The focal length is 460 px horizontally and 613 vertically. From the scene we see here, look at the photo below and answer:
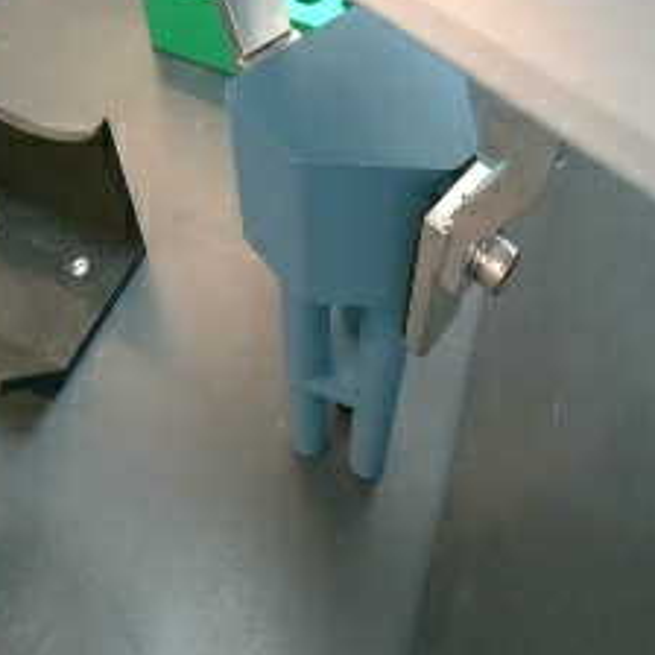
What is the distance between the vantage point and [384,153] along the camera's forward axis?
12.5 centimetres

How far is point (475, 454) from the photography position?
0.724ft

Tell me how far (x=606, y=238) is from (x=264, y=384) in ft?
0.62

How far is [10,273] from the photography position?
27.0cm

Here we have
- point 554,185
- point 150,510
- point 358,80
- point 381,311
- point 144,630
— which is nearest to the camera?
point 358,80

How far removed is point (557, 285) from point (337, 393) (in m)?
0.13

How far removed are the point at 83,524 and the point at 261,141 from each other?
169 mm

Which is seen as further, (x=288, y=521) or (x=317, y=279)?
(x=288, y=521)

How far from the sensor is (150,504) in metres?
0.22

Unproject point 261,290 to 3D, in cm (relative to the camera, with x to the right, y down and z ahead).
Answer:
(-4.0, -1.7, 28.1)

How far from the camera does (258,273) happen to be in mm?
288

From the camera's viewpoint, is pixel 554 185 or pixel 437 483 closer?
pixel 437 483

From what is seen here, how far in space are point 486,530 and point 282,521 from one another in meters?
0.09

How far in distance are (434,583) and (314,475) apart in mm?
68

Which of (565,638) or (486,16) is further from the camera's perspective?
(565,638)

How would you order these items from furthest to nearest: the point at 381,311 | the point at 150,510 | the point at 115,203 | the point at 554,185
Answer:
the point at 554,185
the point at 115,203
the point at 150,510
the point at 381,311

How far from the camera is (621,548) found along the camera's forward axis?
0.507ft

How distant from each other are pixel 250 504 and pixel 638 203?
0.736 ft

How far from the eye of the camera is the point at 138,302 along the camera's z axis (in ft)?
0.90

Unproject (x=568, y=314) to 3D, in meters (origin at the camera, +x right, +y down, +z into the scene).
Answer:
(0.119, -0.005, 0.224)

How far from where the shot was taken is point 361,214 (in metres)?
0.13

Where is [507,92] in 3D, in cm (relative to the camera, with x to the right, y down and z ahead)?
(2.8, -2.8, 7.2)

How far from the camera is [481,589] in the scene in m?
0.18
